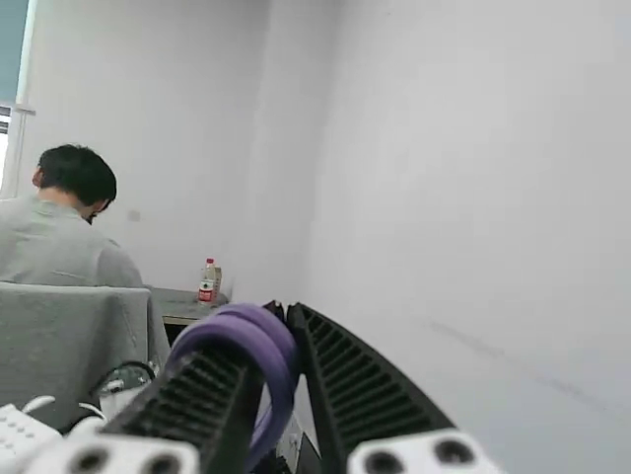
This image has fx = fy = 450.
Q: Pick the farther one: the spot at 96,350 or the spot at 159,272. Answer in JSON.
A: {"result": "spot at 159,272"}
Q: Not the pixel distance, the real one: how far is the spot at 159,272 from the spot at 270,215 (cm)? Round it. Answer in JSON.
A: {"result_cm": 57}
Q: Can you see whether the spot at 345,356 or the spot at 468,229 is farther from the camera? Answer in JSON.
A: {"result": "spot at 468,229"}
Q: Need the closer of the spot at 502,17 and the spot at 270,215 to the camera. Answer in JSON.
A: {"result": "spot at 502,17"}
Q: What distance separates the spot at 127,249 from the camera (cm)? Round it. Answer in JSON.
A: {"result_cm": 201}
